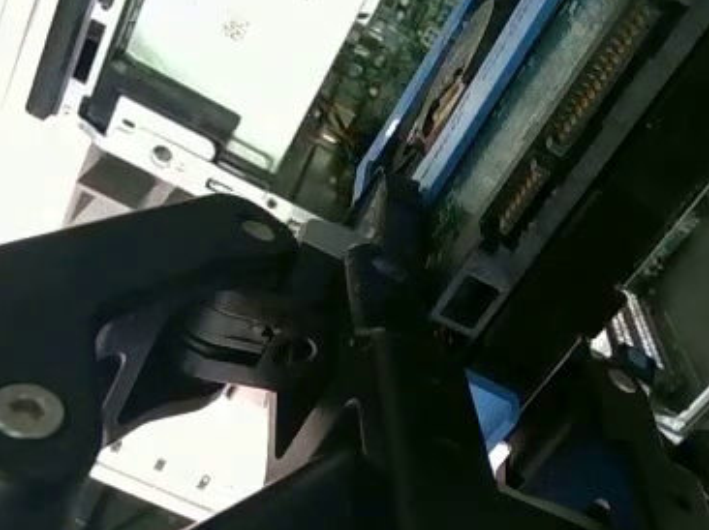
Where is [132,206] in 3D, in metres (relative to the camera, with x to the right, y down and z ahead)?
(-0.136, -0.036, 0.488)

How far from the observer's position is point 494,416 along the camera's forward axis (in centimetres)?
12.3

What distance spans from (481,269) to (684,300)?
37.2 centimetres

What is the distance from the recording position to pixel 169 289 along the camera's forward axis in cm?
9.4

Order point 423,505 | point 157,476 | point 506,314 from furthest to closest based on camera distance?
point 157,476
point 506,314
point 423,505

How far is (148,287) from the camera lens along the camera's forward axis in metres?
0.092

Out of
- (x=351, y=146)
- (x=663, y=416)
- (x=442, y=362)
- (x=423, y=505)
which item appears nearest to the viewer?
(x=423, y=505)

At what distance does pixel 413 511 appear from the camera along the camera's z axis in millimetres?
70

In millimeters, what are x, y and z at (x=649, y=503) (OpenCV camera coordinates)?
(35, 28, 87)

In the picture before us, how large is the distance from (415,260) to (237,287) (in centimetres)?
3.7

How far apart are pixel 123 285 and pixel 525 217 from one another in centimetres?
5.8

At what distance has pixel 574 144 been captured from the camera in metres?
0.108

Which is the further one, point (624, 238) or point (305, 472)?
point (624, 238)

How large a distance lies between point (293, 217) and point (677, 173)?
0.801 feet

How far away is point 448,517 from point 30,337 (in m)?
0.044

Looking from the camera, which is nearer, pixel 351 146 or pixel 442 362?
pixel 442 362

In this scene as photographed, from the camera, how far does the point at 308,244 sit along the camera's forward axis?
0.121m

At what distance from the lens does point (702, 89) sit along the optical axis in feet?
0.323

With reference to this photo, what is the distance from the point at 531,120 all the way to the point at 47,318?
0.075m

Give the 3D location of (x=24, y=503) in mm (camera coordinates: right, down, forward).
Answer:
(-27, 20, 65)

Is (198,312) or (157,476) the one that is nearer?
(198,312)

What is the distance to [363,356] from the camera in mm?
95

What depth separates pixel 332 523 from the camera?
74 mm
